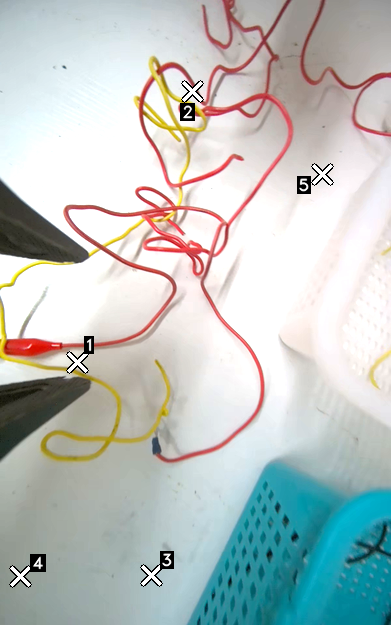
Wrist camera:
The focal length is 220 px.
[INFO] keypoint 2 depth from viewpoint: 207 millimetres
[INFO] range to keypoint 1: 174 millimetres
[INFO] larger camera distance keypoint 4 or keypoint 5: Keypoint 5
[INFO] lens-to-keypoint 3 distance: 177 millimetres
